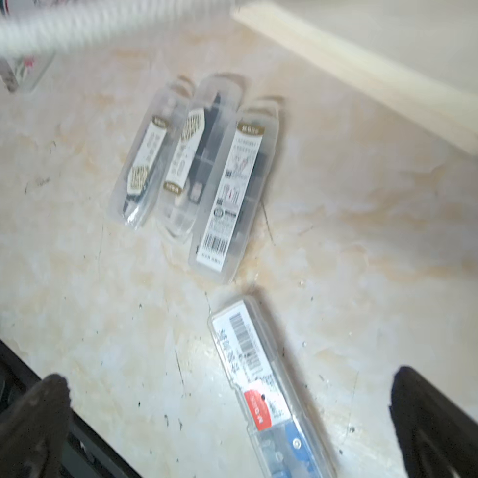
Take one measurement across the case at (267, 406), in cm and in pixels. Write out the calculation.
Actual span: about 3.9 cm
Endpoints: (245, 417), (295, 394)
Span in the image = sqrt((295 - 245)^2 + (417 - 394)^2) = 55 px
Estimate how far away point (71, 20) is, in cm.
8.9
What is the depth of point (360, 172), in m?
0.24
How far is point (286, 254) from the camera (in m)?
0.25
